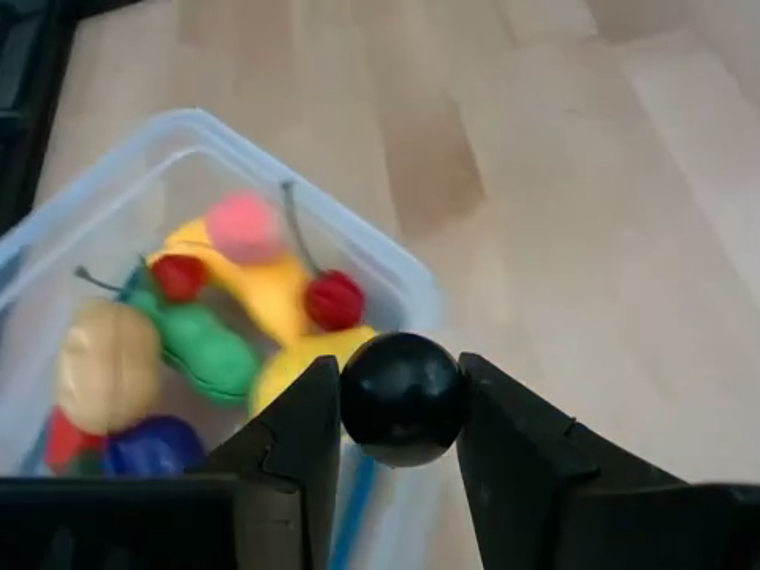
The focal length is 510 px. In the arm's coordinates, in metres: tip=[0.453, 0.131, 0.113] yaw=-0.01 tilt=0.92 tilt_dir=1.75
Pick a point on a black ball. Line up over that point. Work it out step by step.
Black ball: pixel (399, 398)
Spot straight below the gripper: (400, 379)
Gap right in the picture ≈ 0.002 m
Gap up in the picture ≈ -0.011 m
Picture right, in the arm's axes = (cos(yaw), sin(yaw)) = (cos(-0.01), sin(-0.01)) = (1.000, -0.010)
Picture up, in the arm's axes = (-sin(yaw), cos(yaw)) = (0.010, 1.000)
Move = gap right · picture right + gap up · picture up = 0.002 · (1.000, -0.010) + (-0.011) · (0.010, 1.000) = (0.002, -0.011) m
New position = tip + move = (0.453, 0.131) + (0.002, -0.011) = (0.455, 0.120) m
Length of the move = √(0.002² + (-0.011)²) = 0.011 m
Lined up to begin with (within 0.02 m)? 0.011 < 0.02, so yes
